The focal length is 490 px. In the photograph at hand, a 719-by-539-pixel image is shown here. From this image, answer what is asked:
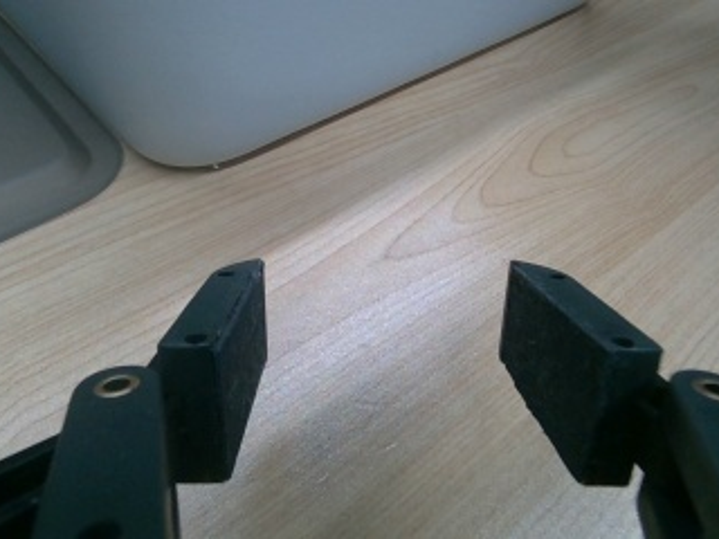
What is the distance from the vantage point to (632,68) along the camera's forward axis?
0.839 feet

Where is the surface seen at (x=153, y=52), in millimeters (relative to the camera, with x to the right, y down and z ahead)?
(-59, -63, 138)

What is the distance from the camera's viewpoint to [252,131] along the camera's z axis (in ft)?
0.565

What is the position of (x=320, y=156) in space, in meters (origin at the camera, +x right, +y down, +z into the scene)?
(-0.015, -0.043, 0.186)

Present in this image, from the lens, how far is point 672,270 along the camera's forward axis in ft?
0.544

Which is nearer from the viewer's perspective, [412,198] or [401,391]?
[401,391]

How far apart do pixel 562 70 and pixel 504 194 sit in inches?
4.24

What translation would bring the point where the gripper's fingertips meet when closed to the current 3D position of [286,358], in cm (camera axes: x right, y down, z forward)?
(-2.5, 1.6, 1.7)

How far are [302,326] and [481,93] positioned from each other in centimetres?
15.0

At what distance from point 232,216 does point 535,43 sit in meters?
0.199

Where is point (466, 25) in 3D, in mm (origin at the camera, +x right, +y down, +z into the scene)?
(48, -110, 221)

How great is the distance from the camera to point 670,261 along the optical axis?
0.169 m

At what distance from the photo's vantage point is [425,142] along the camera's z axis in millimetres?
198

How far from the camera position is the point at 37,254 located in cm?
14.4

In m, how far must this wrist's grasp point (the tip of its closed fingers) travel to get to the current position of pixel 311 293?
0.037

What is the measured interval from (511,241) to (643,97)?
0.431 feet

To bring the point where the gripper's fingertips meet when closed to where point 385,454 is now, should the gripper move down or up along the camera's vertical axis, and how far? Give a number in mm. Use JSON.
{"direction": "down", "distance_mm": 37}

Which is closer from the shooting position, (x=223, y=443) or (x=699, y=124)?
(x=223, y=443)

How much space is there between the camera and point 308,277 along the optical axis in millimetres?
149

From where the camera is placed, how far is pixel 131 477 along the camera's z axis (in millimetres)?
49

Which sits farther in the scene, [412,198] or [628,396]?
[412,198]

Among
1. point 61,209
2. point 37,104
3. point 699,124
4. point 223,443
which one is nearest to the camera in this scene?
point 223,443

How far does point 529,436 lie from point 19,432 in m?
0.124

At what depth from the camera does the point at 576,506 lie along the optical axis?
4.50 inches

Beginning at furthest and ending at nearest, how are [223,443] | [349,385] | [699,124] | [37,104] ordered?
[699,124] > [37,104] > [349,385] > [223,443]

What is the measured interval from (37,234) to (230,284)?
10.0cm

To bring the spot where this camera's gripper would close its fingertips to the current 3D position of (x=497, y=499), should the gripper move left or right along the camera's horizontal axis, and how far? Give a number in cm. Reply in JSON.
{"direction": "right", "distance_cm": 2.7}
